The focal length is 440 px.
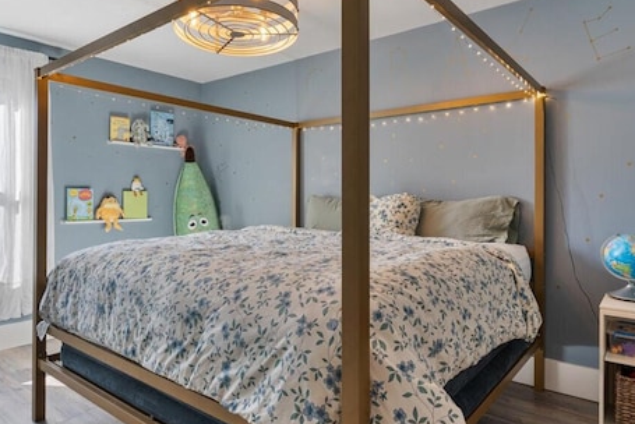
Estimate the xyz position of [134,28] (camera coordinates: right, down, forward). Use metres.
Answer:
(-0.65, -0.65, 1.53)

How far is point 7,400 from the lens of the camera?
7.37ft

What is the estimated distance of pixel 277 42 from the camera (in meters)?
2.28

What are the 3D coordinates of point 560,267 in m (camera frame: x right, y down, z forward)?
(1.37, 0.31, 2.52)

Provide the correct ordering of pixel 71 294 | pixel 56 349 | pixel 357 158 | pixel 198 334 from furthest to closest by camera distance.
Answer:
pixel 56 349 → pixel 71 294 → pixel 198 334 → pixel 357 158

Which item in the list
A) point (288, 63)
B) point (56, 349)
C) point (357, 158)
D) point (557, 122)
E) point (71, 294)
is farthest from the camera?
point (288, 63)

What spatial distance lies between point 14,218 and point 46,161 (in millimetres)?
1328

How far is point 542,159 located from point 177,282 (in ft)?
6.76

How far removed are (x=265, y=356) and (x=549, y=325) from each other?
2041mm

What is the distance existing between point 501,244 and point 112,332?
1.96 metres

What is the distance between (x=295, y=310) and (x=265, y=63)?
3.12m

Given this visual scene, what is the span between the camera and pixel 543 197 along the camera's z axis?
8.26 feet

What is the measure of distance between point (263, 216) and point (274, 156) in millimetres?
557

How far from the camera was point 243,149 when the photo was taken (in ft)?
13.4

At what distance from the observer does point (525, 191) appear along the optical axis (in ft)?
8.62

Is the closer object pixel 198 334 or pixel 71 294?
pixel 198 334

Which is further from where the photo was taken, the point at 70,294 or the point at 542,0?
the point at 542,0

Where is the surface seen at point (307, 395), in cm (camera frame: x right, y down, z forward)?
(-2, 44, 105)

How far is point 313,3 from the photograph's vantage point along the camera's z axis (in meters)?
2.59

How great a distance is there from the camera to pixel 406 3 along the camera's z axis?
265 centimetres

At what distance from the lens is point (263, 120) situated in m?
3.21

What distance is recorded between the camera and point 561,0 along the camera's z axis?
251 cm

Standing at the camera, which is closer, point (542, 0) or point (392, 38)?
point (542, 0)
